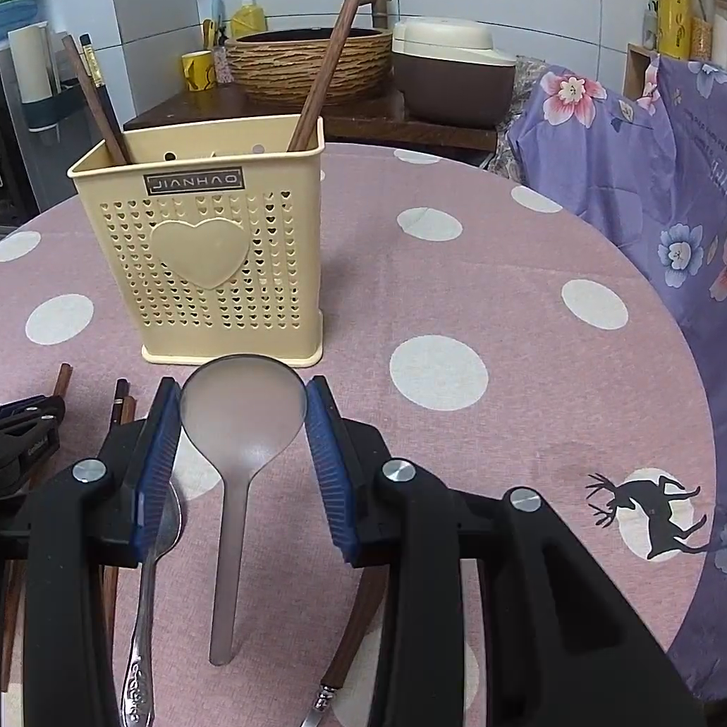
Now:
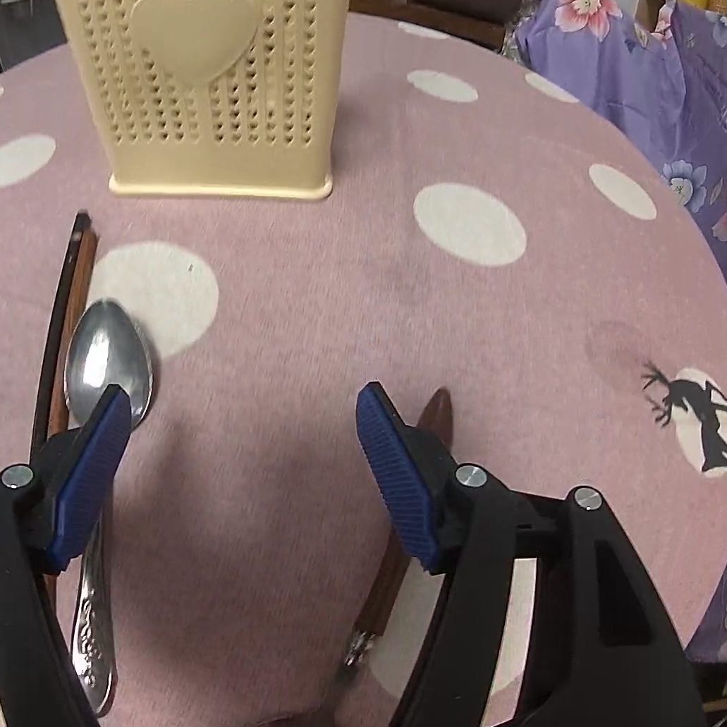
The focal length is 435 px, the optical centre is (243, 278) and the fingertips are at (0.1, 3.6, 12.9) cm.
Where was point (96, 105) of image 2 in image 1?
[127, 298]
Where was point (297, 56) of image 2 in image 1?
[282, 266]
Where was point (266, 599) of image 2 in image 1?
[260, 663]
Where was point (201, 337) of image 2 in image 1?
[217, 484]
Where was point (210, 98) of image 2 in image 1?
[217, 297]
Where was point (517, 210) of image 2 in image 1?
[483, 352]
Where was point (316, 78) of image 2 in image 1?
[299, 281]
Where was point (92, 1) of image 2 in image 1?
[117, 224]
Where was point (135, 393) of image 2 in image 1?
[168, 523]
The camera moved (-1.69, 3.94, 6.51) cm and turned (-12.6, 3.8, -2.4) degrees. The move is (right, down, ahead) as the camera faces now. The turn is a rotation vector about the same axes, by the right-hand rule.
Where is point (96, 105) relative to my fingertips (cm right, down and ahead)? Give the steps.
In image 1: (127, 298)
Lens distortion: too large to triangulate
Estimated depth ≈ 20.7 cm
Right of the camera ≈ -7.8 cm
Down from the camera ≈ -9.2 cm
From the fingertips = (right, down, depth) − fingertips = (-7.8, -9.2, 20.7) − (0.1, 3.6, 12.9) = (-7.9, -12.8, 7.8) cm
Would closing now pinch that exact spot? no
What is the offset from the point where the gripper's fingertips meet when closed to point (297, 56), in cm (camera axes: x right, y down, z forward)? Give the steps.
In image 1: (282, 266)
Lens distortion: too large to triangulate
Estimated depth ≈ 17.5 cm
Right of the camera ≈ 2.4 cm
Down from the camera ≈ -10.0 cm
From the fingertips = (right, down, depth) − fingertips = (2.4, -10.0, 17.5) − (0.1, 3.6, 12.9) = (2.3, -13.6, 4.6) cm
Would closing now pinch that exact spot? no
